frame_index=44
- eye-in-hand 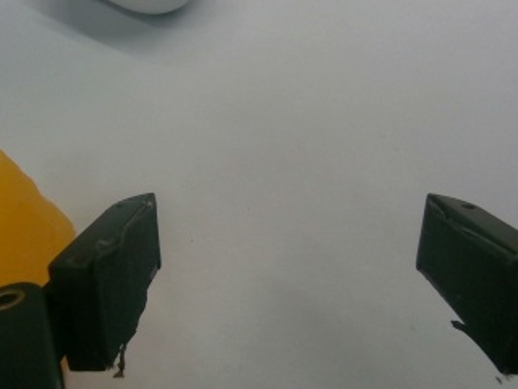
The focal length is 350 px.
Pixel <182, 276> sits 16.2 centimeters from the camera.
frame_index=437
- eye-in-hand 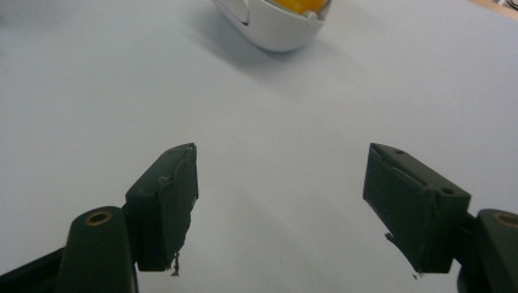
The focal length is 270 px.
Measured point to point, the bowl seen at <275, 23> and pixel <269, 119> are 7.8 centimeters apart.
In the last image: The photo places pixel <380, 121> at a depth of 21.0 centimeters.
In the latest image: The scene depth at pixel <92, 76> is 23.7 centimeters.
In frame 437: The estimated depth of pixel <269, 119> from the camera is 21.1 centimeters.
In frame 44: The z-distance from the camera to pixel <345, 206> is 18.1 centimeters.
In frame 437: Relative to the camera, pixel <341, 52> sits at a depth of 25.2 centimeters.
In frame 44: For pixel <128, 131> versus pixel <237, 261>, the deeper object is pixel <128, 131>.
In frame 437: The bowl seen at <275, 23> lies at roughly 21.3 centimeters from the camera.
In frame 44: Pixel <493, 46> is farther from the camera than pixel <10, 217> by 13.3 centimeters.
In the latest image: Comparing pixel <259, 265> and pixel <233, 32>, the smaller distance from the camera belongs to pixel <259, 265>.
